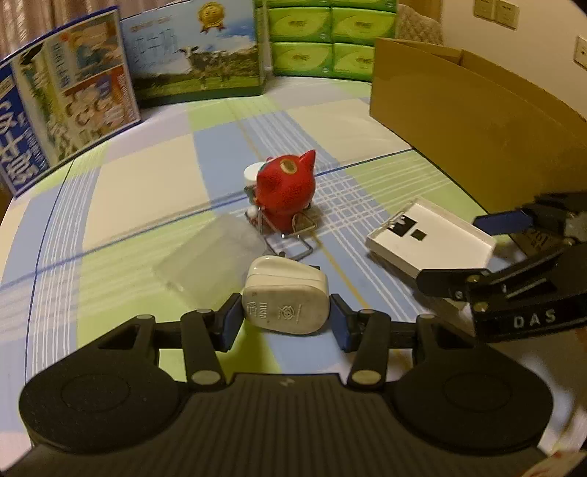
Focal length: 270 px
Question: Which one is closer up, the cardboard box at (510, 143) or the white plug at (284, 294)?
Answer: white plug

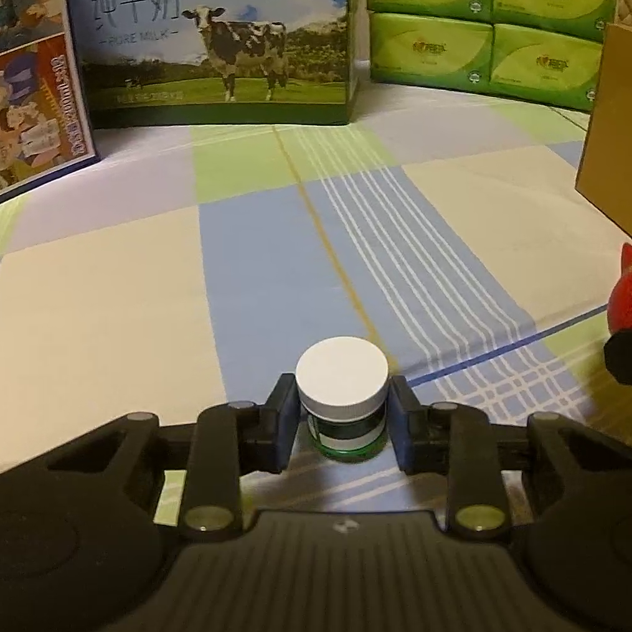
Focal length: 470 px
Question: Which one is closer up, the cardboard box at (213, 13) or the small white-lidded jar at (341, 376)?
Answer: small white-lidded jar

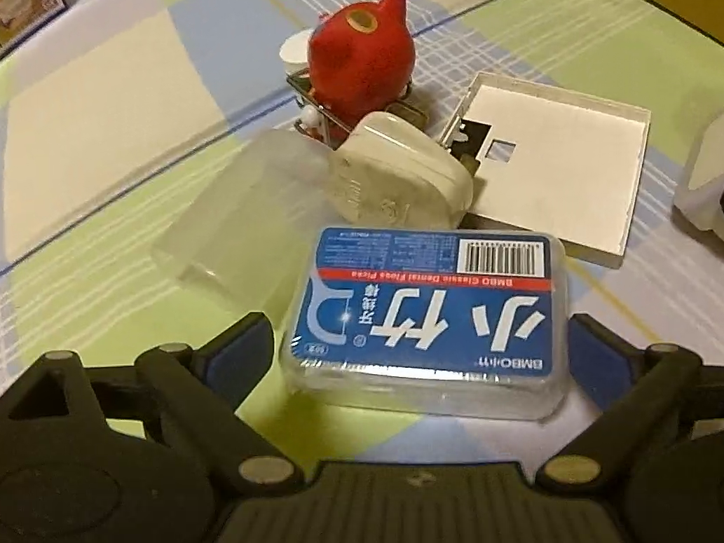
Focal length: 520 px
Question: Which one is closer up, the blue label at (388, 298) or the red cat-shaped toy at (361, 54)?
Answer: blue label

